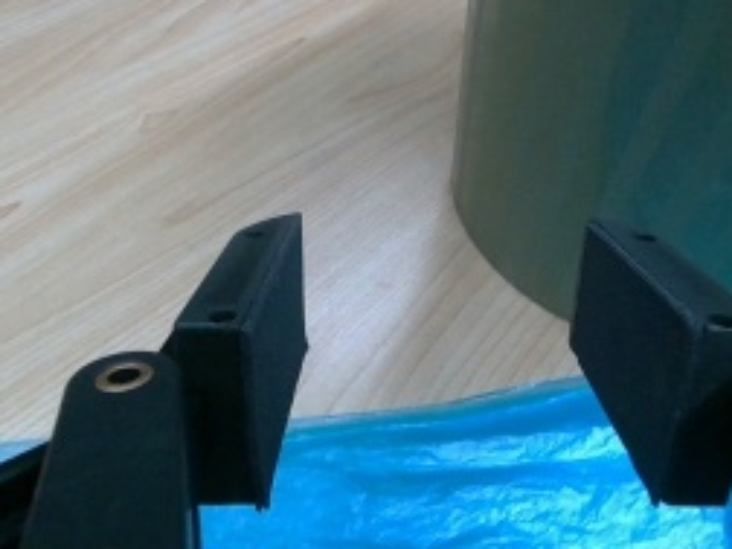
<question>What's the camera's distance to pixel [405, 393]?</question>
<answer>about 0.223m</answer>
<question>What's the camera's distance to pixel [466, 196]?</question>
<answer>about 0.258m</answer>
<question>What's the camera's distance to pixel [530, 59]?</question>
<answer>about 0.180m</answer>
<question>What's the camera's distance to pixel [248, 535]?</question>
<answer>about 0.190m</answer>
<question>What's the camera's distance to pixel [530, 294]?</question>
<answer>about 0.249m</answer>
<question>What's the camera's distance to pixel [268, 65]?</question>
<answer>about 0.338m</answer>
